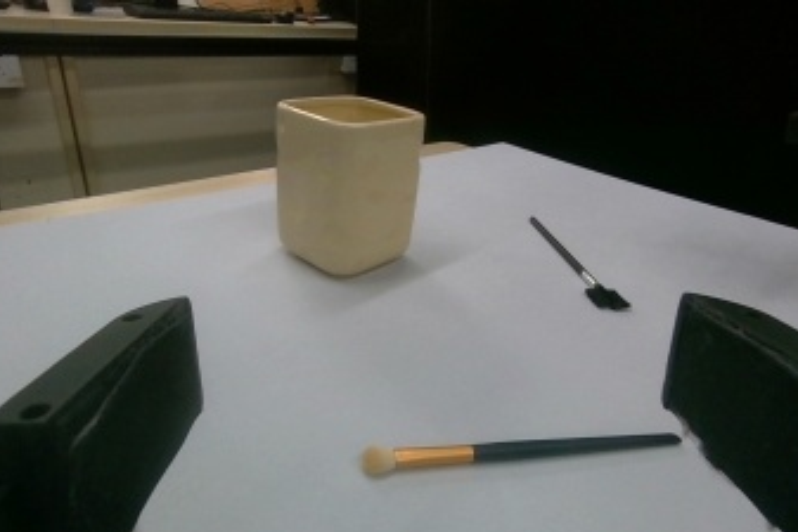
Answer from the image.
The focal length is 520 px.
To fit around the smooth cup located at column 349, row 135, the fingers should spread 97 mm.
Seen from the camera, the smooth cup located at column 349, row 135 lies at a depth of 311 mm.
